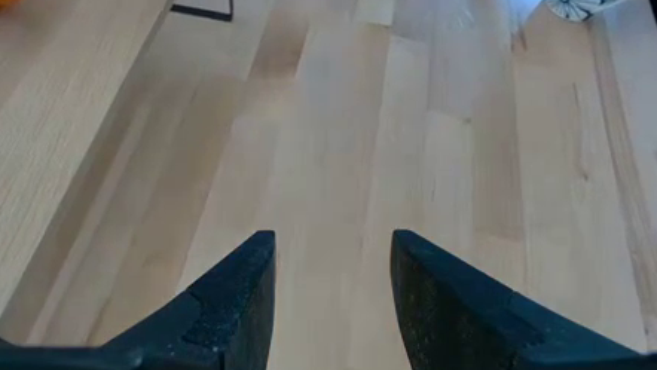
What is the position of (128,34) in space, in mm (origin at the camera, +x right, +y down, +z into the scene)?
(-137, -102, 313)

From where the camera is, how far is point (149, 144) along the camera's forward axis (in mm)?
441

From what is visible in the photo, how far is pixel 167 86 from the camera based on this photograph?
0.478m

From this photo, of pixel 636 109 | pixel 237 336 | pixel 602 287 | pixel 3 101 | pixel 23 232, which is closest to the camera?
pixel 237 336

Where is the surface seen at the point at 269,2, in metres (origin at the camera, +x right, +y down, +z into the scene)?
(-0.071, -0.218, 0.561)

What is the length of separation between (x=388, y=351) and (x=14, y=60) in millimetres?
334

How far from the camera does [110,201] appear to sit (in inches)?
16.00

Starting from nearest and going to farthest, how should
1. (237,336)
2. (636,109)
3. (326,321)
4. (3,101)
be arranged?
(237,336) < (3,101) < (326,321) < (636,109)

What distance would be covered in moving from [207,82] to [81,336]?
26.8 cm

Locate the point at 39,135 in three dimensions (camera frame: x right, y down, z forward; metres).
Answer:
(-0.168, -0.028, 0.263)

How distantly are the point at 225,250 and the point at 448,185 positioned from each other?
8.44 inches

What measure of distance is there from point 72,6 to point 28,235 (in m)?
0.176

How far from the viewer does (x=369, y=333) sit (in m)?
0.382

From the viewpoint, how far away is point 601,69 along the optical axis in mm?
572

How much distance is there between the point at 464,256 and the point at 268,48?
0.296m

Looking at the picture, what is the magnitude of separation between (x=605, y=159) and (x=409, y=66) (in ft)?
0.714

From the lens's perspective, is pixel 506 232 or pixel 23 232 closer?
pixel 23 232

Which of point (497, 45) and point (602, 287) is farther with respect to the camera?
point (497, 45)

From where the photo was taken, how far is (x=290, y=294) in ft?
1.274

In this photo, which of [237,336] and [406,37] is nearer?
[237,336]

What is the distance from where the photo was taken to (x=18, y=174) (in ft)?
0.817

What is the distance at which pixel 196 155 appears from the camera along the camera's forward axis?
1.452ft

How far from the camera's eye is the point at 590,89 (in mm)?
552
